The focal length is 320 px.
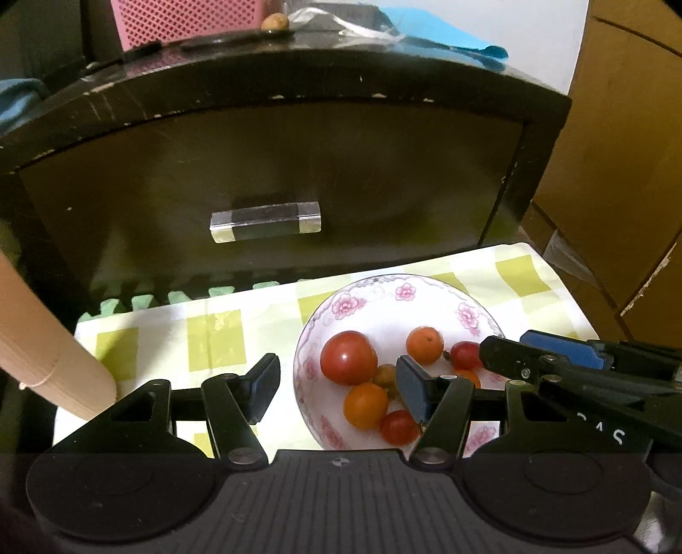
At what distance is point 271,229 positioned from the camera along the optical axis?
252mm

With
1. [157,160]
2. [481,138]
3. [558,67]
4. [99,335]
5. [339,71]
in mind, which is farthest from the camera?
[558,67]

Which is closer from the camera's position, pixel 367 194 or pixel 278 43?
pixel 278 43

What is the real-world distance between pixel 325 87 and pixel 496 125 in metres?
0.148

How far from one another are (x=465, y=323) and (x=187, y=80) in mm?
297

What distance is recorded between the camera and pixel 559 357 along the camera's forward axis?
4.65 inches

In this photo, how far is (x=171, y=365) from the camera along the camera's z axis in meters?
0.259

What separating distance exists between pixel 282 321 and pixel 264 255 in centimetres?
6.5

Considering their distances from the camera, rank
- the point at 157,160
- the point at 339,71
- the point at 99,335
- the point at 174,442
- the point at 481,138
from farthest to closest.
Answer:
the point at 99,335, the point at 481,138, the point at 157,160, the point at 339,71, the point at 174,442

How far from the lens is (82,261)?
24.6 centimetres

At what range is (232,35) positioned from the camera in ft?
0.686

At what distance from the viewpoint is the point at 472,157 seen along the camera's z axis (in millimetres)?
246

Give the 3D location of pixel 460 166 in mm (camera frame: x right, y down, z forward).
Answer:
(106, -107, 252)

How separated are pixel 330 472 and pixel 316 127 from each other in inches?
8.48

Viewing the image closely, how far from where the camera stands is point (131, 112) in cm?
16.0

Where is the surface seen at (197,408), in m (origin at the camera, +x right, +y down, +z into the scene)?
(-0.047, 0.040, 0.093)

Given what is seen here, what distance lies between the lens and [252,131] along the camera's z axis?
0.656 ft

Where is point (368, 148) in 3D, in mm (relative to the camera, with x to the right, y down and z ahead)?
(22, -108, 228)

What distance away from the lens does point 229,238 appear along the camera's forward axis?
24.9cm

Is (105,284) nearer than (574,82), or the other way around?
(105,284)

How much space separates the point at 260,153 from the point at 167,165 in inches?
2.88

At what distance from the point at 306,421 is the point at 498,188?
0.896ft

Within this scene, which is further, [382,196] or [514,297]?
[514,297]
